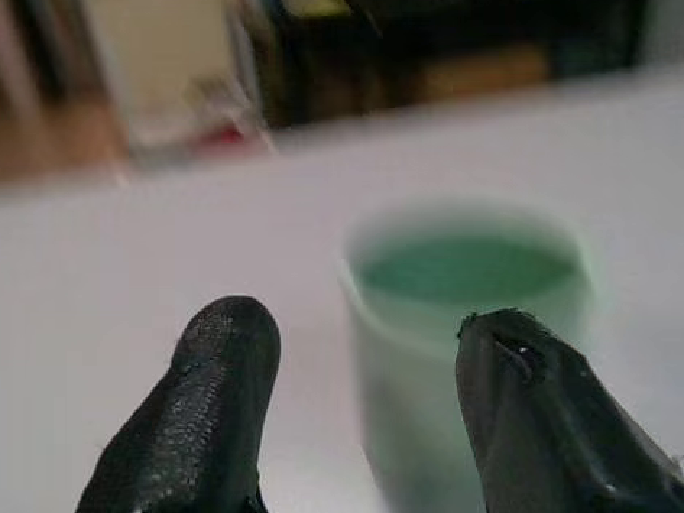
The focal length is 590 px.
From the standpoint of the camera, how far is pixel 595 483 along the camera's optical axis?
5.9 cm

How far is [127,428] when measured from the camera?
0.064 m

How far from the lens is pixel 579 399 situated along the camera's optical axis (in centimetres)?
6.5

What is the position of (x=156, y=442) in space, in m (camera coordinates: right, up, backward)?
(-0.019, -0.020, -0.060)

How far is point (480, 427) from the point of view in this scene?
8.4 cm

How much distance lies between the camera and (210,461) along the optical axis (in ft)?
0.188

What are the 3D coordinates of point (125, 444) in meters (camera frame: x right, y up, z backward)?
(-0.023, -0.020, -0.062)

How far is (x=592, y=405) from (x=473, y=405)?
0.024 metres

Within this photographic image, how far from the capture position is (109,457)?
61 mm

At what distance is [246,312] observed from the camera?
3.34 inches

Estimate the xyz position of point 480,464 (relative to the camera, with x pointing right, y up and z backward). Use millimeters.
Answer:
(20, -30, -85)

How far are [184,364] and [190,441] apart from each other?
14mm

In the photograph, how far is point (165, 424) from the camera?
0.203ft

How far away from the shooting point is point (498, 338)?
8.2 centimetres
